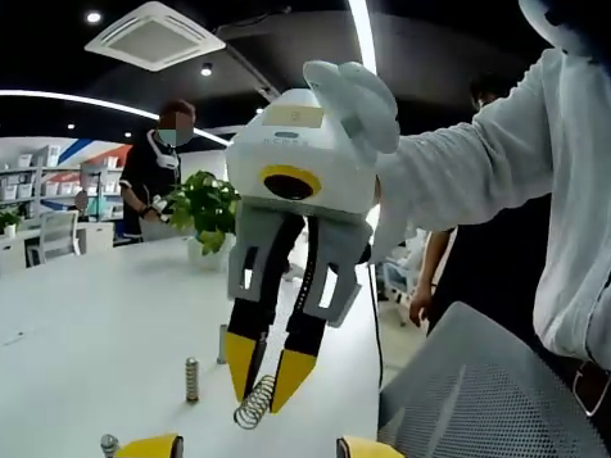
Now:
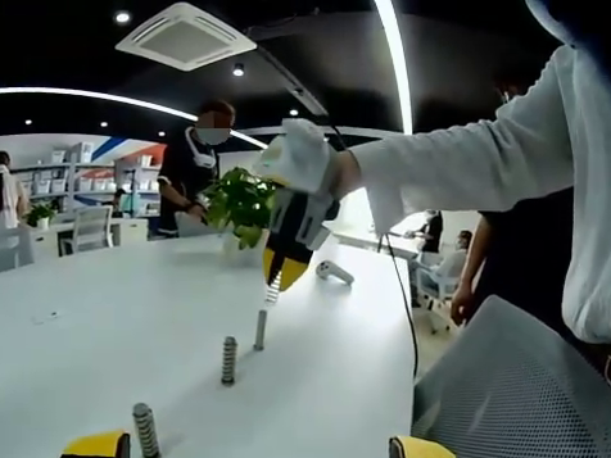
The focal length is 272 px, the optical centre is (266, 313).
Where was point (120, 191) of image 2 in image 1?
[85, 195]
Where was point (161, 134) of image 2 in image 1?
[127, 134]
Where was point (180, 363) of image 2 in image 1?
[146, 382]
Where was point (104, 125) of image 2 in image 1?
[71, 127]
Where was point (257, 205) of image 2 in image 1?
[220, 210]
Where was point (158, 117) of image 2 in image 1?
[125, 118]
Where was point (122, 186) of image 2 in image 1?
[88, 189]
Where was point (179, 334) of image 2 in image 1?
[144, 350]
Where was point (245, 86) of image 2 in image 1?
[213, 85]
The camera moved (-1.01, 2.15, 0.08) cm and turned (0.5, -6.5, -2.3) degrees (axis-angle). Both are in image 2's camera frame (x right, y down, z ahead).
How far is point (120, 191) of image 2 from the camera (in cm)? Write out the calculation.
In image 1: (85, 195)
Lens distortion: too large to triangulate
Depth ≈ 350.0 cm
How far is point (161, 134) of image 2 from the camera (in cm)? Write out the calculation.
In image 1: (127, 134)
Lens distortion: too large to triangulate
Depth ≈ 424.7 cm
